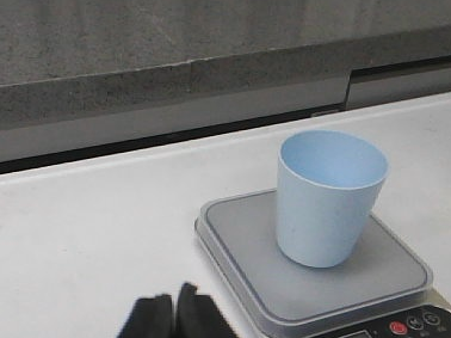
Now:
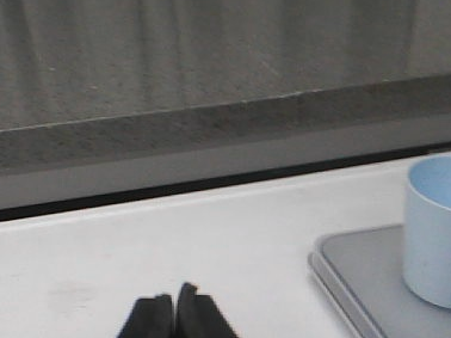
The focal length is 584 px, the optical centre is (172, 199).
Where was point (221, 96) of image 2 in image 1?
[112, 63]
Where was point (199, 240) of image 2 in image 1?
[93, 208]
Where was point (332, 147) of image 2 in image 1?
[223, 112]
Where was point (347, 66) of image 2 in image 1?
[237, 32]
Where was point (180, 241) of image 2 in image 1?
[74, 210]
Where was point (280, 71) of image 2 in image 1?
[173, 36]
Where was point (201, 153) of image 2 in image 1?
[95, 120]
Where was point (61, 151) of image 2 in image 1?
out of view
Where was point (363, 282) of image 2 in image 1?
[241, 246]
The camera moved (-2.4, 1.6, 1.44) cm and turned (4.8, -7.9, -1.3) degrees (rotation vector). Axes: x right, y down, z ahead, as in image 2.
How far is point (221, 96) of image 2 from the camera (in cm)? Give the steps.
Same point in image 1: (112, 63)
Lens distortion: small
Without the rotation = (112, 63) rotated by (-4.8, 7.9, 1.3) degrees = (196, 114)
Parallax in x = 196 - 221 = -25 px
Pixels from centre = 196 - 172 = 24 px
Depth = (focal length * move right - pixels from centre * move ahead) / parallax = (584 * (-2.4) - 24 * 1.44) / (-25) = (-1401.6 - 34.56) / (-25) = -1436.16 / (-25) = 57.4 cm
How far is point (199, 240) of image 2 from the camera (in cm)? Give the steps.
Same point in image 1: (93, 208)
Lens distortion: small
Without the rotation = (93, 208) rotated by (-4.8, 7.9, 1.3) degrees = (173, 256)
Parallax in x = 173 - 199 = -26 px
Pixels from centre = 173 - 172 = 1 px
Depth = (focal length * move right - pixels from centre * move ahead) / parallax = (584 * (-2.4) - 1 * 1.44) / (-26) = (-1401.6 - 1.44) / (-26) = -1403.04 / (-26) = 54.0 cm
